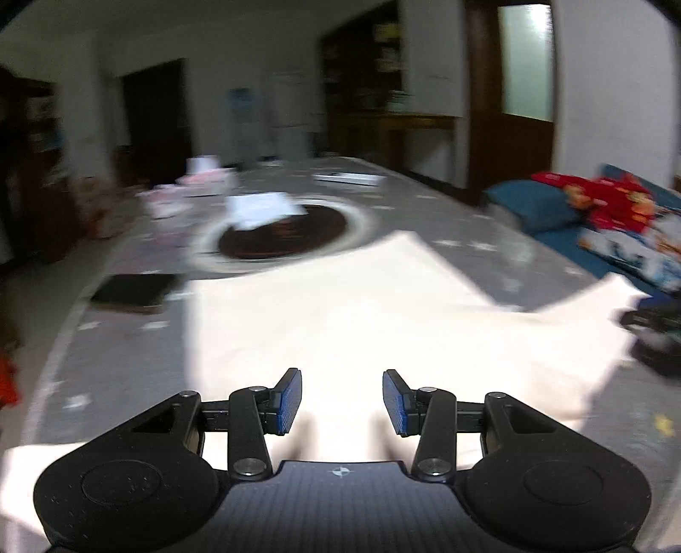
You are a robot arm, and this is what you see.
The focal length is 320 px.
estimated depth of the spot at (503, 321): 264 mm
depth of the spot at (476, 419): 91 mm
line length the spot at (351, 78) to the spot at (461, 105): 2126 mm
